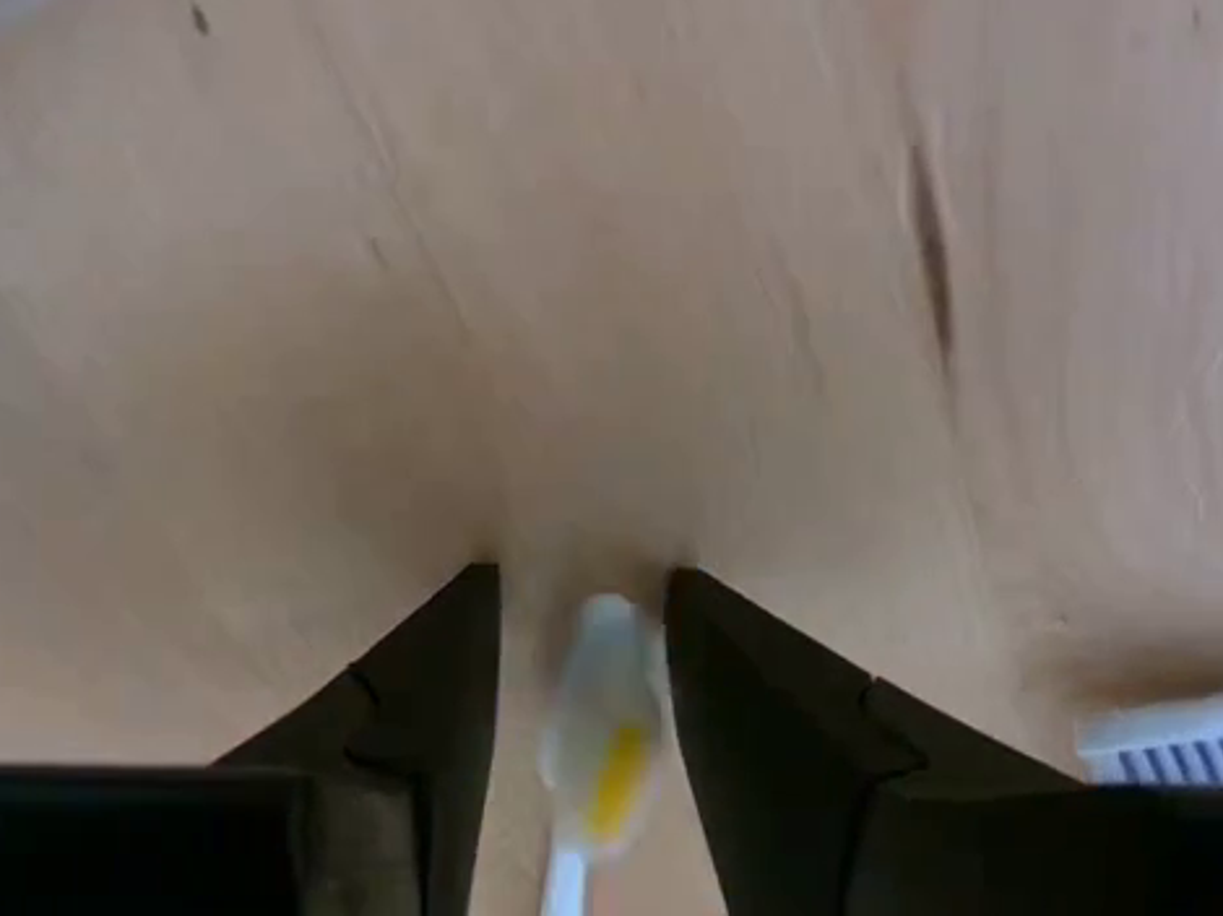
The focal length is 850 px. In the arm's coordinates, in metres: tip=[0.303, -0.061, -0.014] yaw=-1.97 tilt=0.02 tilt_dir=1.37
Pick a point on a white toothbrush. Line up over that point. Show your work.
White toothbrush: at (602, 722)
Spot straight below the gripper: (580, 603)
Error right in the image ≈ 0.003 m
Error up in the image ≈ -0.018 m
Image right, in the arm's axes = (cos(yaw), sin(yaw)) = (cos(-1.97), sin(-1.97)) = (-0.389, -0.921)
Image up, in the arm's axes = (-sin(yaw), cos(yaw)) = (0.921, -0.389)
Move = error right × image right + error up × image up = 0.003 × (-0.389, -0.921) + (-0.018) × (0.921, -0.389) = (-0.018, 0.004) m
Goal = tip + move = (0.303, -0.061) + (-0.018, 0.004) = (0.285, -0.057) m
Length of the move = √((-0.018)² + 0.004²) = 0.018 m
Lined up before the move (within 0.02 m)? 0.018 < 0.02, so yes
